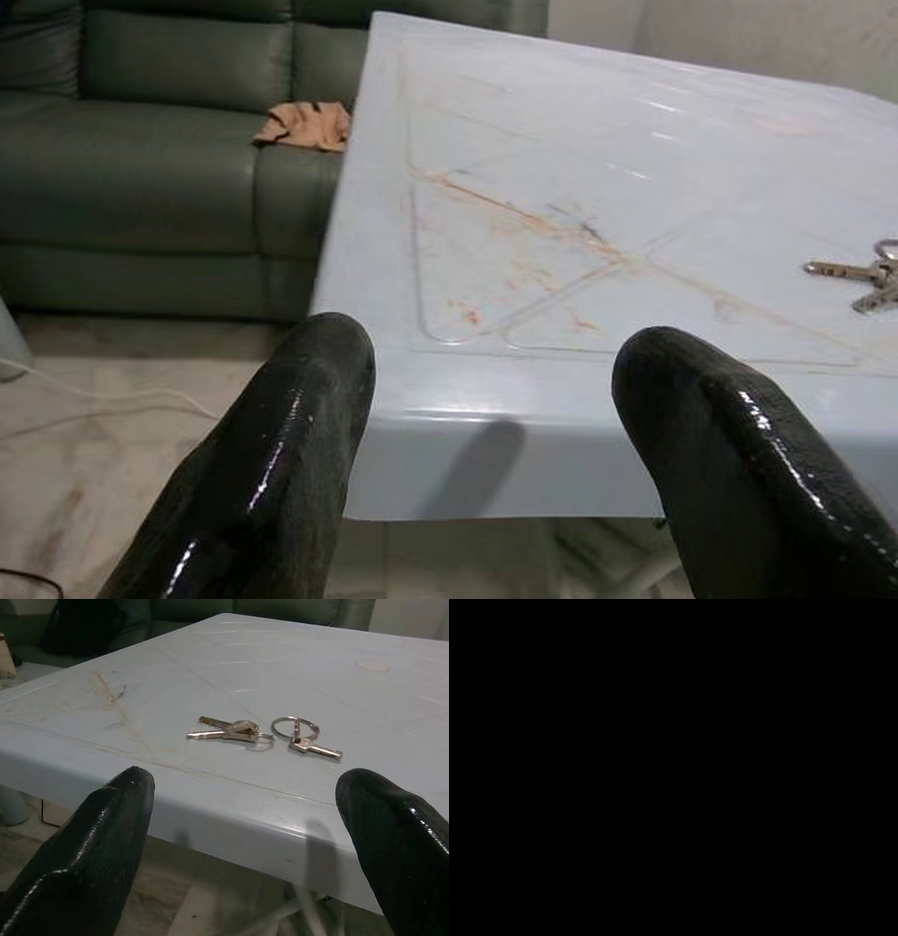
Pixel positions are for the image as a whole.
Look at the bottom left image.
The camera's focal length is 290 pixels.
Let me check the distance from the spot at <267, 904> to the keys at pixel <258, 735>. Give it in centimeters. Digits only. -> 77.2
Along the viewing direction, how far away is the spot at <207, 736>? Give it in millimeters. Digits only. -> 235
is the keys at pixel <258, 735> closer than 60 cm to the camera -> yes
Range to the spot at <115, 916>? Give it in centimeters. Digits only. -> 7.0
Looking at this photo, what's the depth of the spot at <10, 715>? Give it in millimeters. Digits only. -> 247
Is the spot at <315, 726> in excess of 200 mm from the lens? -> yes
